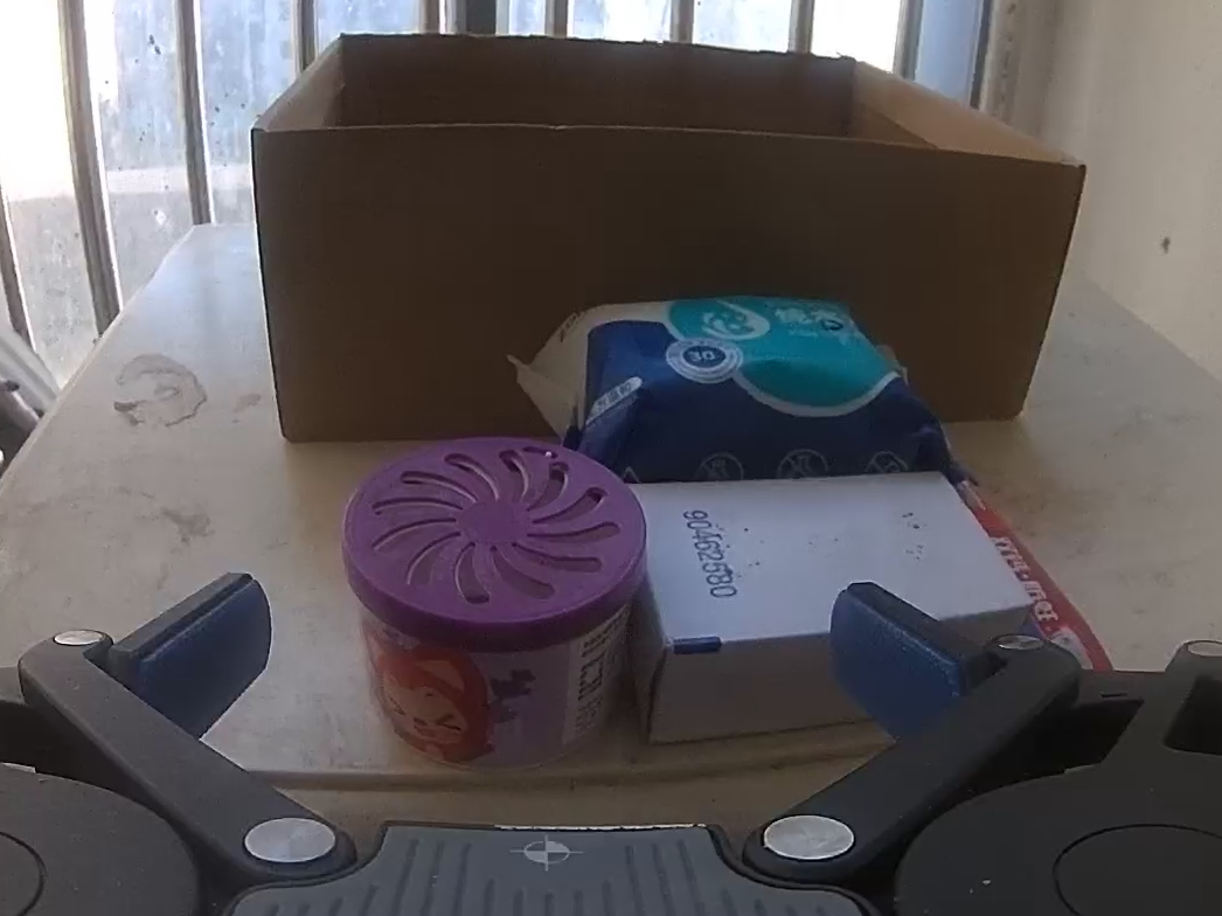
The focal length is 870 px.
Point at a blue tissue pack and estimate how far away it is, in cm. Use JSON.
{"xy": [687, 389], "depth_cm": 22.8}
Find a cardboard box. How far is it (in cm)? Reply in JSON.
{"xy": [453, 194], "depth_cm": 25.0}
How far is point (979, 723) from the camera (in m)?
0.071
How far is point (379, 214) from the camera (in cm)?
25.1
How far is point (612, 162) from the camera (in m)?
0.250
